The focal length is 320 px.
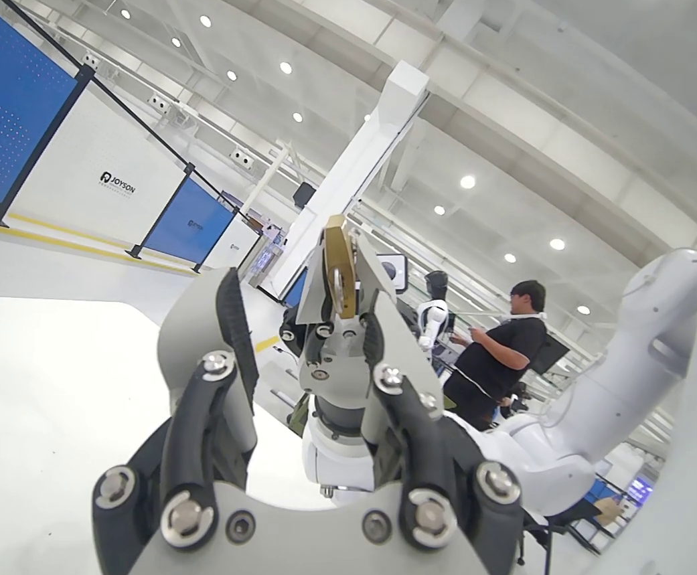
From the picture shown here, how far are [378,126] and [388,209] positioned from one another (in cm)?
260.8

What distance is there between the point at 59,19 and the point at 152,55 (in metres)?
1.93

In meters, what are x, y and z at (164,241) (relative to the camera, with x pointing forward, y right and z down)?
(3.508, -2.112, -0.536)

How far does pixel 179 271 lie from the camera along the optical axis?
3.80 m

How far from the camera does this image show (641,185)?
3421 millimetres

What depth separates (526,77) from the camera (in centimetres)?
333.9

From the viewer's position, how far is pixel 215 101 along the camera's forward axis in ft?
19.05

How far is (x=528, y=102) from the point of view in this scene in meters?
3.44

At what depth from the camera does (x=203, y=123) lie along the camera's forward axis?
5.75 metres

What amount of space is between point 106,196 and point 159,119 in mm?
4077

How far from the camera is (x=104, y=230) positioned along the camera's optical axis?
2685 millimetres

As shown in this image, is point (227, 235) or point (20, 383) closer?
point (20, 383)

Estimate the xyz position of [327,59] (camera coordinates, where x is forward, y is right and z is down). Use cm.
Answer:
(415.9, -27.3, -294.9)

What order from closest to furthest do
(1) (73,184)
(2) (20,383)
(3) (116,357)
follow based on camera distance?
1. (2) (20,383)
2. (3) (116,357)
3. (1) (73,184)

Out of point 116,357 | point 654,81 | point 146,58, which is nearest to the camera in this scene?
point 116,357

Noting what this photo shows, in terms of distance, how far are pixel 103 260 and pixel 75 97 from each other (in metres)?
1.20

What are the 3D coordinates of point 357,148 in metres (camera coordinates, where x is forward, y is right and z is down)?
(3.701, 0.103, -1.569)

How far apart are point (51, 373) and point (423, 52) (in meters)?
4.30

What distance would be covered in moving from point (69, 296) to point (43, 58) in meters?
1.34

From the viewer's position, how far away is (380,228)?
6285 millimetres

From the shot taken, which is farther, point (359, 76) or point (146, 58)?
point (146, 58)

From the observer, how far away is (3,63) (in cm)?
137.6

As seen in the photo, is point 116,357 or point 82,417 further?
point 116,357
